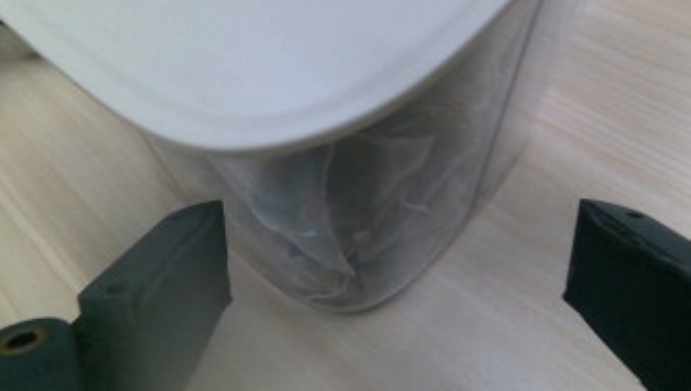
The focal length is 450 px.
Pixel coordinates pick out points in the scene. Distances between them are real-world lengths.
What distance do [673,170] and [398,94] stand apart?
187 mm

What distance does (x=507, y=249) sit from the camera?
0.186 metres

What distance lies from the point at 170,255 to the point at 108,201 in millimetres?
165

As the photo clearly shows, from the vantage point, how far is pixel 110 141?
0.238 meters

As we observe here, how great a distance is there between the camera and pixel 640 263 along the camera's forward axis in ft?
0.246

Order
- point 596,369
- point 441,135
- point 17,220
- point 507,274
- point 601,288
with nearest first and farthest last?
1. point 601,288
2. point 441,135
3. point 596,369
4. point 507,274
5. point 17,220

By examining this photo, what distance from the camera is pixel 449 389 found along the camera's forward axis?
156mm

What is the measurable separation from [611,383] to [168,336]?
152mm

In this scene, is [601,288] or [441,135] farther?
[441,135]

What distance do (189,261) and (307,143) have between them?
0.095 ft

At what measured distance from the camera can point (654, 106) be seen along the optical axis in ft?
0.742

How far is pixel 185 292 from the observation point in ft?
0.251

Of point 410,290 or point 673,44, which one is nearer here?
point 410,290

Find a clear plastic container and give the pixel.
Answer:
[408,205]

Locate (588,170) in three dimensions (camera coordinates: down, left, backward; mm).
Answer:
(-12, -114, -206)

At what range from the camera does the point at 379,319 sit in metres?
0.172

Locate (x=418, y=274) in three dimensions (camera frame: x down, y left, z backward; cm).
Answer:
(3.1, -2.9, -17.7)

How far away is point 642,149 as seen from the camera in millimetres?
210
